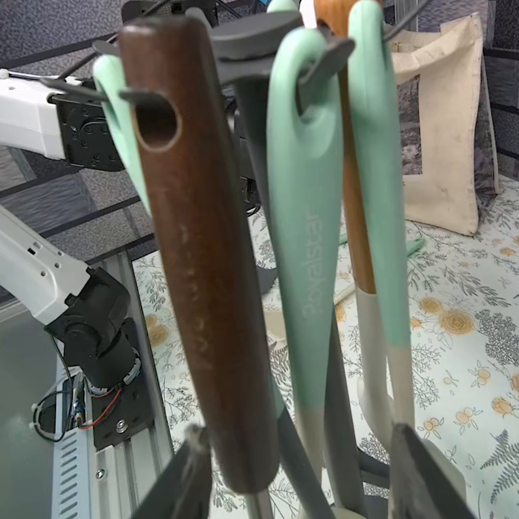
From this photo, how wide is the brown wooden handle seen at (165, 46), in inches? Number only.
0.8
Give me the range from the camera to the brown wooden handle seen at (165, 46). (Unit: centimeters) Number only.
7.2
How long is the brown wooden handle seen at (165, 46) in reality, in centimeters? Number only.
11.6
